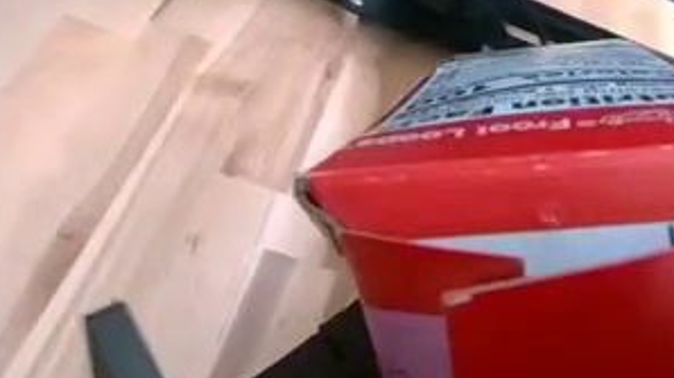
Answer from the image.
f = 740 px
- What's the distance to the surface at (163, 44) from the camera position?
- approximately 518 mm
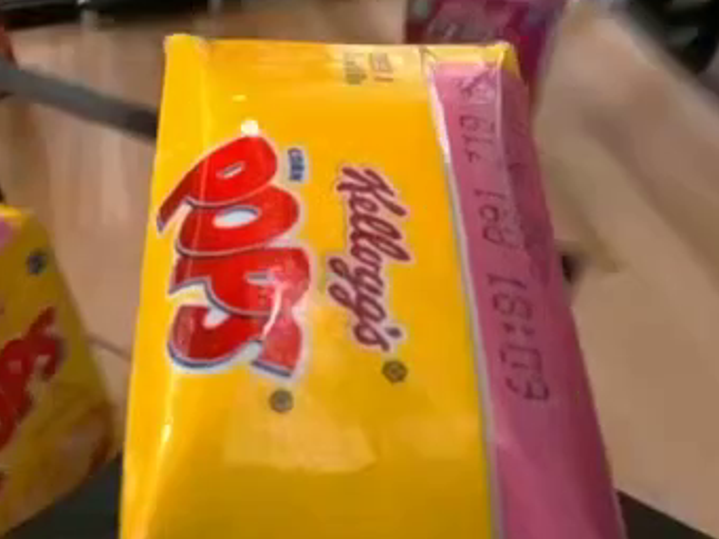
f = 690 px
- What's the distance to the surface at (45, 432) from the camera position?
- approximately 210 mm
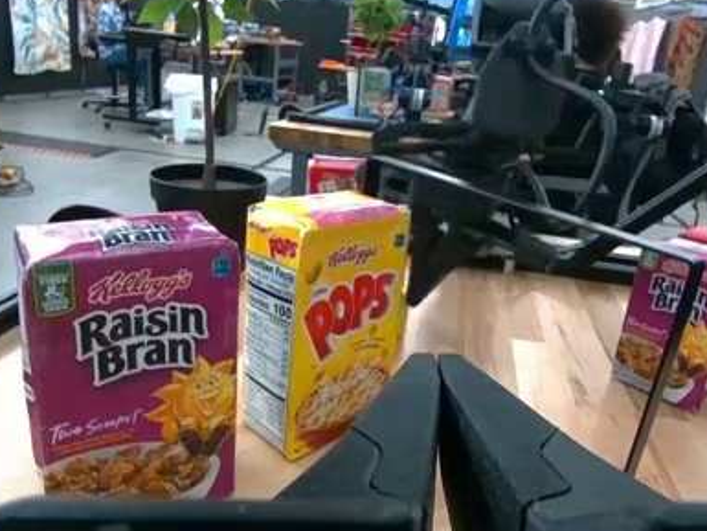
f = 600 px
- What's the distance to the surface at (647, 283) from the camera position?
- approximately 482 mm
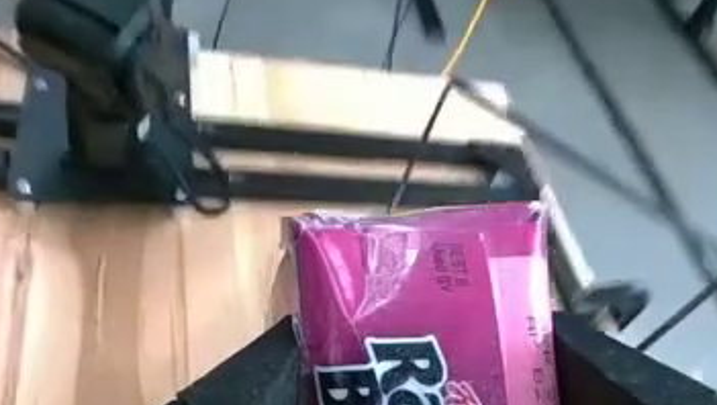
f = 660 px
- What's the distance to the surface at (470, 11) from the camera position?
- approximately 2681 mm
